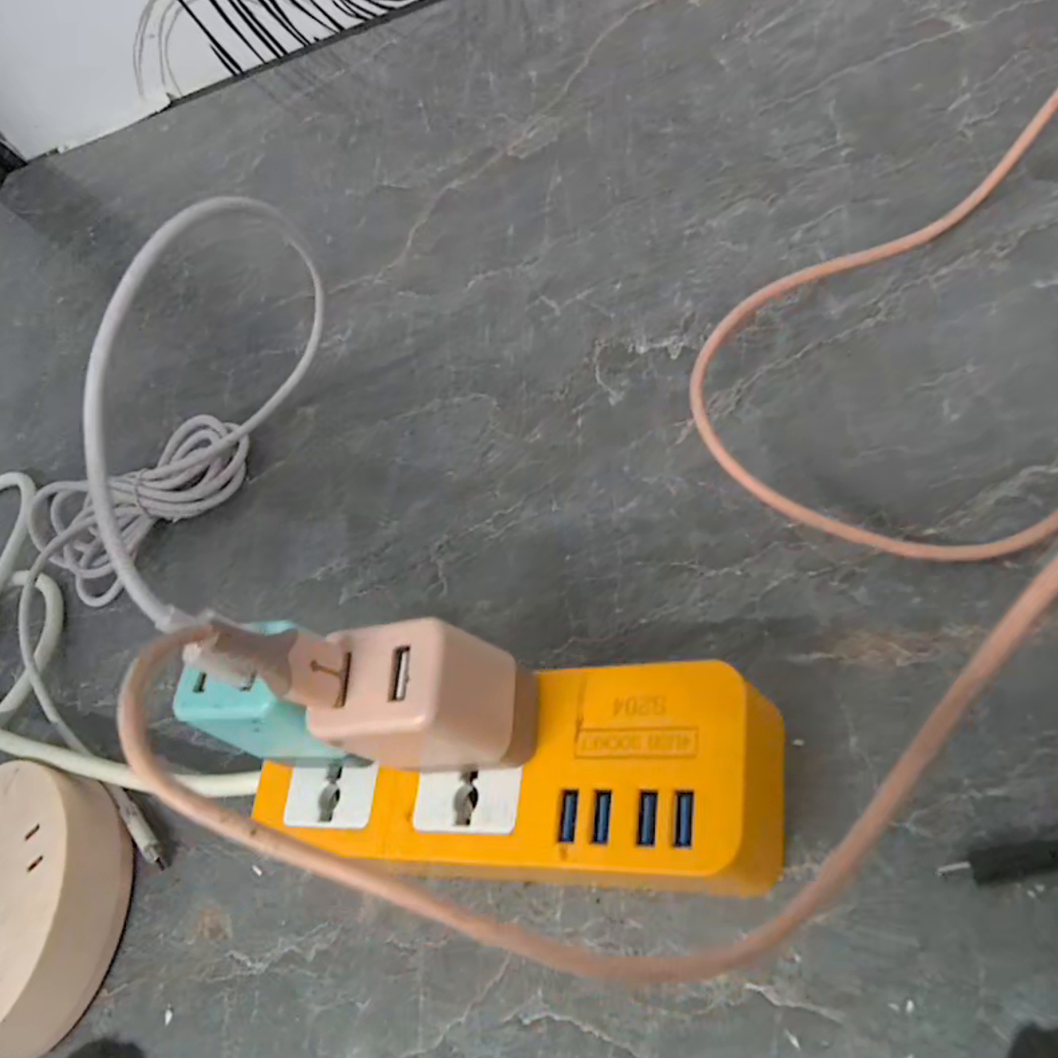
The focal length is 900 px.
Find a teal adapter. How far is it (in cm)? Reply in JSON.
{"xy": [260, 723], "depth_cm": 23.2}
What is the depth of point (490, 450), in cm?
33.1
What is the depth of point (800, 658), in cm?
24.5
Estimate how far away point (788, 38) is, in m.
0.34
